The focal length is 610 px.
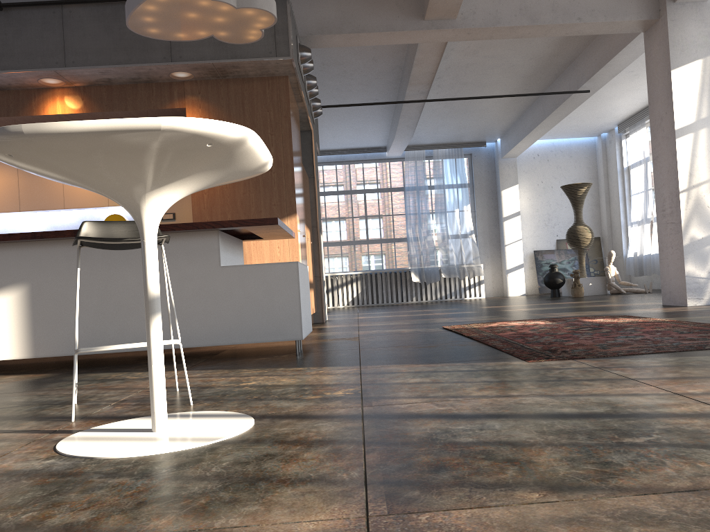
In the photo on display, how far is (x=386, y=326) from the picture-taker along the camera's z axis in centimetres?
682

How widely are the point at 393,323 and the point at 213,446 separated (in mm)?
5462

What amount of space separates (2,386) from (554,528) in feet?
11.9

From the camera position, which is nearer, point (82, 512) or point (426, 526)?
point (426, 526)

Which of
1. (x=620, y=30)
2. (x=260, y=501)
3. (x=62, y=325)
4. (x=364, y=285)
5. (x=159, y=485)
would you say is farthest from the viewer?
(x=364, y=285)

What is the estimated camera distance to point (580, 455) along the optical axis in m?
1.49

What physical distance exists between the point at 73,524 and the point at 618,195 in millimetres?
15479

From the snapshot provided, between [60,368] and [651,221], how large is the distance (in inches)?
509

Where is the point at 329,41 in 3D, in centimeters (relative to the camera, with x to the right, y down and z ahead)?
(-60, -279, 719)

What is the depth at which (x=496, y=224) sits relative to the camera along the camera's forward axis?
15.9 metres

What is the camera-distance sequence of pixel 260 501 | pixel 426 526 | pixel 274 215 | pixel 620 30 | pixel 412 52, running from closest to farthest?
pixel 426 526, pixel 260 501, pixel 274 215, pixel 620 30, pixel 412 52

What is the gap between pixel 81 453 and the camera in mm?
1818

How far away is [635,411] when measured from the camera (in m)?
1.92

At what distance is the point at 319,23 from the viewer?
701cm

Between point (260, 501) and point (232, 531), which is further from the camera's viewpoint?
point (260, 501)

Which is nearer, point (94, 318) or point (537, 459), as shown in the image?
point (537, 459)

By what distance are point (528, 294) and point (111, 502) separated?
15.2 m

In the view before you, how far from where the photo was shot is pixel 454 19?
7.07 meters

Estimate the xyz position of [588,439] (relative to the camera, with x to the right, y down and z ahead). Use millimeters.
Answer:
(551, 426, 1632)

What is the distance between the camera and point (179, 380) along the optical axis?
3.37 meters

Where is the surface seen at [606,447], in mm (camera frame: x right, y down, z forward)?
(569, 424, 1549)

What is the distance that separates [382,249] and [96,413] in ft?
43.8

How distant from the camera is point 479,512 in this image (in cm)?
117
